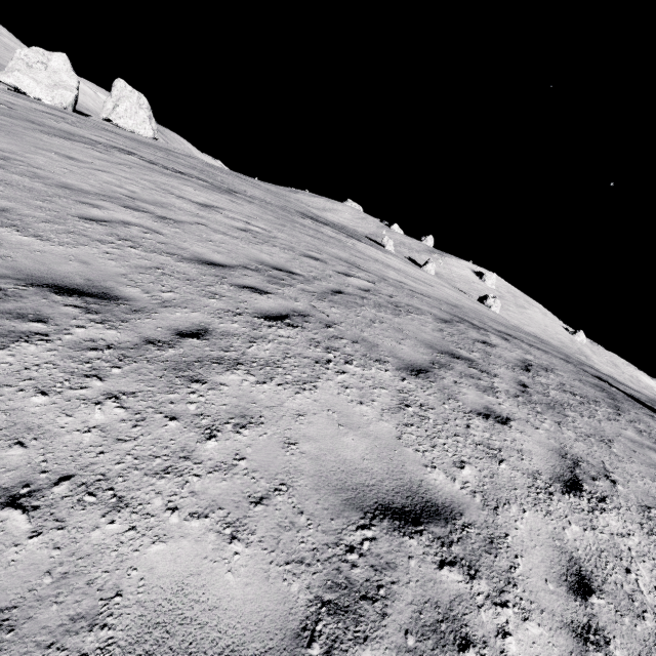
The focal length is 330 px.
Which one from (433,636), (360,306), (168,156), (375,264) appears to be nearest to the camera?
(433,636)

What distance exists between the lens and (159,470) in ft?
7.13

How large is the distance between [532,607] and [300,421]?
209 cm

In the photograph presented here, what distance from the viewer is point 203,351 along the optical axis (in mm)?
3482

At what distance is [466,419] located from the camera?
4.05m

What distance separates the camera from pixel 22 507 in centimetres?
175

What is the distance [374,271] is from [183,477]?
10769 millimetres

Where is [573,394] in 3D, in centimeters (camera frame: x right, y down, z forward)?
(524, 141, 700)

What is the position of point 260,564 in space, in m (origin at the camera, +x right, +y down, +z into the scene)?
(-0.39, 1.36, 1.89)

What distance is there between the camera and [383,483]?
2725 millimetres

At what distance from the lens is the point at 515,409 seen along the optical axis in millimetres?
4938

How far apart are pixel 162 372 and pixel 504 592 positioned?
10.4ft

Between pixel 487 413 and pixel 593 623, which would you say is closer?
pixel 593 623

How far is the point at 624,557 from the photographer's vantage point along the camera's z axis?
294cm

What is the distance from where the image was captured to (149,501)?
1.99 metres

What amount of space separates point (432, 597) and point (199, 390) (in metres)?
2.32

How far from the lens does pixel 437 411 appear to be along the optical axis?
3.98 meters

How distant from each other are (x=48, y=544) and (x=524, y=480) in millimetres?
3891

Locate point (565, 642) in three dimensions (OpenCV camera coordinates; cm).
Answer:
(152, 201, 210)

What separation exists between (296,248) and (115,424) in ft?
27.0

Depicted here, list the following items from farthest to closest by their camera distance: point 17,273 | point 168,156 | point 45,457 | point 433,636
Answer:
point 168,156
point 17,273
point 45,457
point 433,636

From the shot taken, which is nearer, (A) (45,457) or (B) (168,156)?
(A) (45,457)

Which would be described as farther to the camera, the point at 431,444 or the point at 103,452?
the point at 431,444
